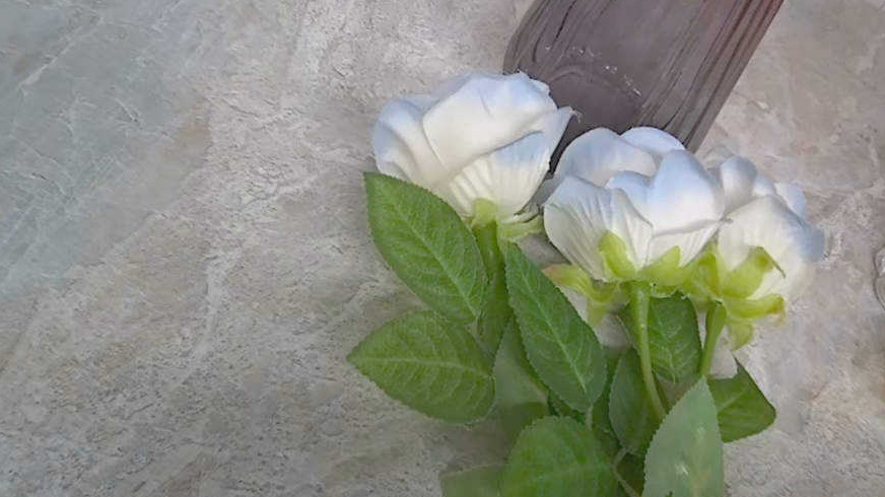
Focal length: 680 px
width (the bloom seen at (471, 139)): 58mm
